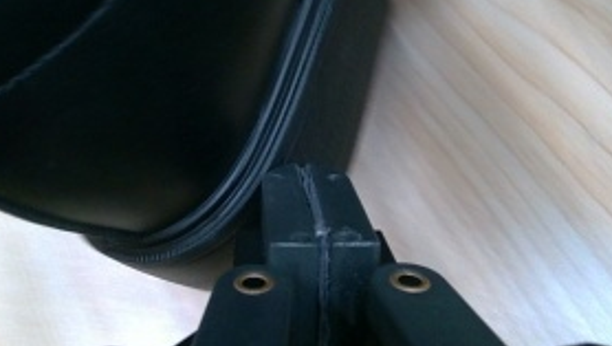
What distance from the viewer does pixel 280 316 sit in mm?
64

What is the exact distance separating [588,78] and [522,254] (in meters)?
0.065

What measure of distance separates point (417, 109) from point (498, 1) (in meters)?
0.050

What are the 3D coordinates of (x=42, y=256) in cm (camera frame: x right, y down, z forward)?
(-9.1, 2.9, 15.7)

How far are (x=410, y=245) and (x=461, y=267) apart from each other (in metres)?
0.017

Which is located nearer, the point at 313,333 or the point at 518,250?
the point at 313,333

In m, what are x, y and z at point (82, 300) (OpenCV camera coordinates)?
(-0.075, 0.043, 0.155)

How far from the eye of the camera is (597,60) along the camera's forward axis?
0.171m

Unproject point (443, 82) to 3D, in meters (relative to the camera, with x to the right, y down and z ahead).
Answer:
(0.047, -0.031, 0.169)

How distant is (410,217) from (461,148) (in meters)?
0.029

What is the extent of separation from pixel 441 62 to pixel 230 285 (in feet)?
0.423

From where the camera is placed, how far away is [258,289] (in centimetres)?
7.1

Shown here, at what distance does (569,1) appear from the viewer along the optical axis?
175 mm

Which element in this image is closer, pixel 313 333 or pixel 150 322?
pixel 313 333

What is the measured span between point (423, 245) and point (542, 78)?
0.232 feet

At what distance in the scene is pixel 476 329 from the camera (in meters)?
0.063

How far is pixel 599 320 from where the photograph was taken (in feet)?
0.506

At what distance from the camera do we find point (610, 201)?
161 millimetres

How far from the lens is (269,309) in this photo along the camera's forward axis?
65 mm

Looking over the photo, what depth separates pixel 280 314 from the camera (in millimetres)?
65

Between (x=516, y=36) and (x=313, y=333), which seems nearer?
(x=313, y=333)
